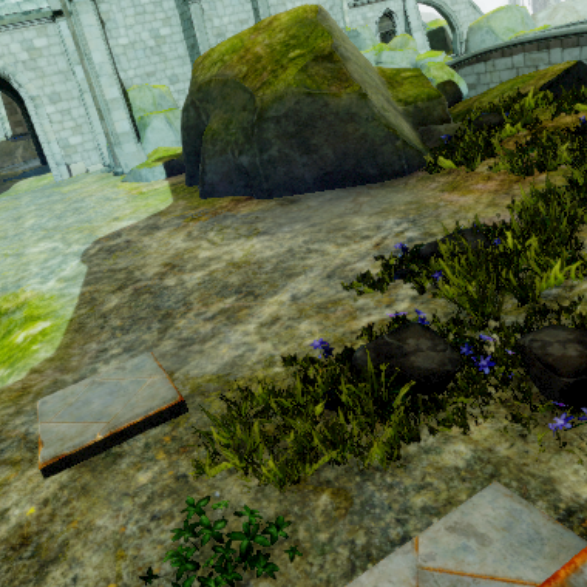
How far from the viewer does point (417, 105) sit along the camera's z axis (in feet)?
33.7

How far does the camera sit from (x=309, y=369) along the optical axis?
373 centimetres

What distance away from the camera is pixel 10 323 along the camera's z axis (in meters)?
6.58

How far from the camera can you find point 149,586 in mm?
2417

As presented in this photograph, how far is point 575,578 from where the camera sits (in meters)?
1.94

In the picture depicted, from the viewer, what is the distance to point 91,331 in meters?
5.58

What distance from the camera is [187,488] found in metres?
2.92

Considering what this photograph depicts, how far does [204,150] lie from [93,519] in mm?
8521

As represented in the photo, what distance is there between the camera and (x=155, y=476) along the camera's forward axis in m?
3.05

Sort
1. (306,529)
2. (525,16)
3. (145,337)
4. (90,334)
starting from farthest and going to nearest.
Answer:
(525,16)
(90,334)
(145,337)
(306,529)

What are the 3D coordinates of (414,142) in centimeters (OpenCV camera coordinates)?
(215, -276, 900)

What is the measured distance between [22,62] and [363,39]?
1598 cm

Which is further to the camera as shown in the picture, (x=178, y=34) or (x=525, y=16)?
(x=525, y=16)

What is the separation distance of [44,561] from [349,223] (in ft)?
18.1

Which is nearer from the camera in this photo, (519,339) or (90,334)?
(519,339)

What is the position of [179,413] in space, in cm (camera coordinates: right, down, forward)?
(-83, 85, 357)

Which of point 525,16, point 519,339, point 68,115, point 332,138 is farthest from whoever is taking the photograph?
point 525,16

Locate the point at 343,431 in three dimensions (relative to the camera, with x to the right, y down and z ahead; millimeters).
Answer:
(270, 779, 2930)

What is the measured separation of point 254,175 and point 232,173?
731 millimetres

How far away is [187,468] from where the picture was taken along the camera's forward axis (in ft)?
10.1

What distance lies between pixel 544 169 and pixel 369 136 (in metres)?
3.07

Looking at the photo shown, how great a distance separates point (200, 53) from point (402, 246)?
60.7 feet

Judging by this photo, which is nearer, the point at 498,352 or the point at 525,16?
the point at 498,352
